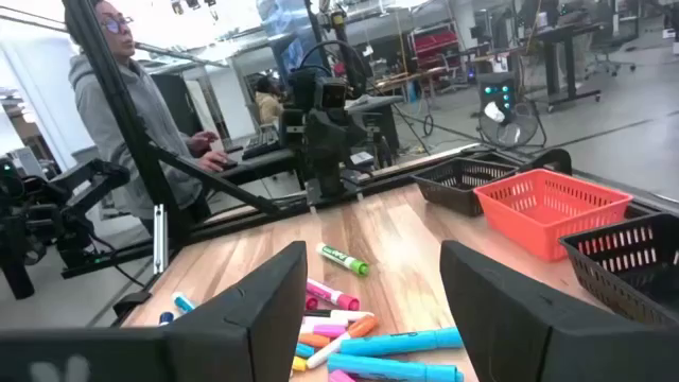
In gripper coordinates, how is the pink highlighter at (333, 296) offset from the fingertips in cm? left by 2.0 cm, down by 21.4 cm, forward by 25.7 cm
distance gripper fingertips→the green-capped marker at (326, 250) in cm? 43.7 cm
How far laterally do the gripper fingers have to travel to be aligned with the light blue marker at (305, 354) in cm? left by 4.7 cm
Per the end effector's camera, does it need to go up or down to point at the light blue marker at (305, 354)? down
I'd like the distance from the camera to the light blue marker at (305, 354). [cm] 35.2 cm
